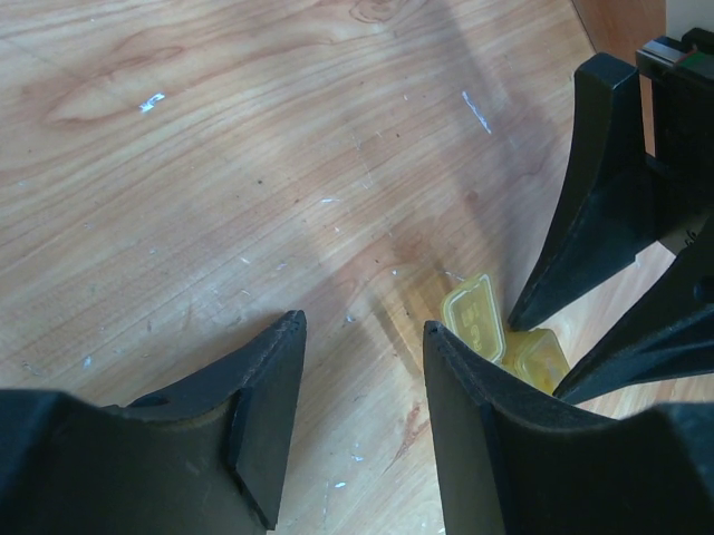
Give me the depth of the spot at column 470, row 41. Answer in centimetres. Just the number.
23.0
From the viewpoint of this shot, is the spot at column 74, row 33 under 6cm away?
No.
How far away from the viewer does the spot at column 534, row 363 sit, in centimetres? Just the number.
18.4
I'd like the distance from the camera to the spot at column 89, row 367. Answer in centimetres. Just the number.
11.7
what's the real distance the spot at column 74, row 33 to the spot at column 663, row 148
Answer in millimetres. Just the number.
196
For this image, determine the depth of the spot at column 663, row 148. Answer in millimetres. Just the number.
154
